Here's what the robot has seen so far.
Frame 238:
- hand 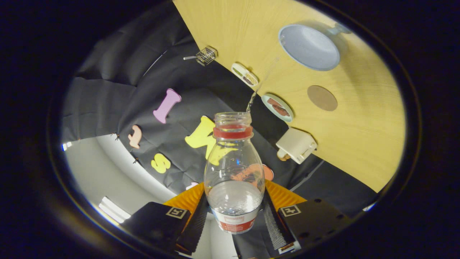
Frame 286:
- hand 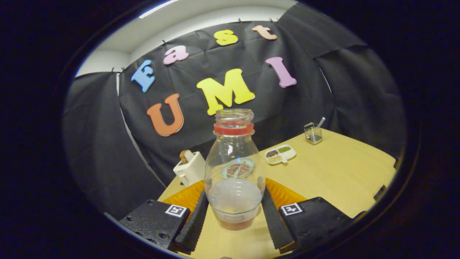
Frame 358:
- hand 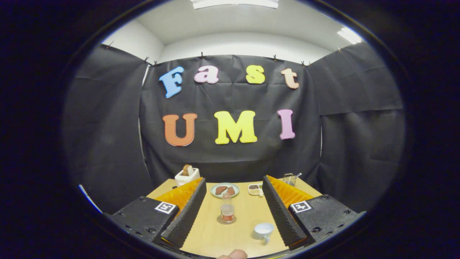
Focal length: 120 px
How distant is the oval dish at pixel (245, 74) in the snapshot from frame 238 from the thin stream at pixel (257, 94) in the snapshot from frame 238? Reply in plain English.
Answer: The direct distance between the thin stream at pixel (257, 94) in the snapshot from frame 238 and the oval dish at pixel (245, 74) in the snapshot from frame 238 works out to 241 millimetres.
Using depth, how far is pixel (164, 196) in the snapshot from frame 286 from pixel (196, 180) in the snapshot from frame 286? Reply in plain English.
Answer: Going straight from pixel (164, 196) in the snapshot from frame 286 to pixel (196, 180) in the snapshot from frame 286 covers 281 millimetres.
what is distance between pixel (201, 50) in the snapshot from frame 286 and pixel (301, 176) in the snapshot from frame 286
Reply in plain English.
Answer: The distance separating pixel (201, 50) in the snapshot from frame 286 and pixel (301, 176) in the snapshot from frame 286 is roughly 1146 millimetres.
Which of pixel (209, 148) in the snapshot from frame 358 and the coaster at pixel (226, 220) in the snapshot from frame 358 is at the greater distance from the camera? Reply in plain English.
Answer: Of pixel (209, 148) in the snapshot from frame 358 and the coaster at pixel (226, 220) in the snapshot from frame 358, the more remote from the camera is pixel (209, 148) in the snapshot from frame 358.
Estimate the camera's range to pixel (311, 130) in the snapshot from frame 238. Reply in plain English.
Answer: The estimated depth of pixel (311, 130) in the snapshot from frame 238 from the camera is 569 millimetres.
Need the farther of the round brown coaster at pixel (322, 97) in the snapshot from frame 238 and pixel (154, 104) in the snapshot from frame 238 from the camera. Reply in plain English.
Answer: Of the round brown coaster at pixel (322, 97) in the snapshot from frame 238 and pixel (154, 104) in the snapshot from frame 238, the one farther from the camera is pixel (154, 104) in the snapshot from frame 238.
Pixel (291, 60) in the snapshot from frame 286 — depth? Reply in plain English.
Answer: Along the camera's viewing axis, pixel (291, 60) in the snapshot from frame 286 is 703 millimetres out.
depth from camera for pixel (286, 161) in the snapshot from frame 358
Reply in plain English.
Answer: Pixel (286, 161) in the snapshot from frame 358 lies at roughly 1001 millimetres from the camera.
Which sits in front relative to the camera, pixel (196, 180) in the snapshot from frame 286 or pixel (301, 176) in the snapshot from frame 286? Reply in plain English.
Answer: Of pixel (196, 180) in the snapshot from frame 286 and pixel (301, 176) in the snapshot from frame 286, nearest the camera position is pixel (301, 176) in the snapshot from frame 286.
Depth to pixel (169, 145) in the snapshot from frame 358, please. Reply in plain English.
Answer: Pixel (169, 145) in the snapshot from frame 358 appears at a camera distance of 914 millimetres.
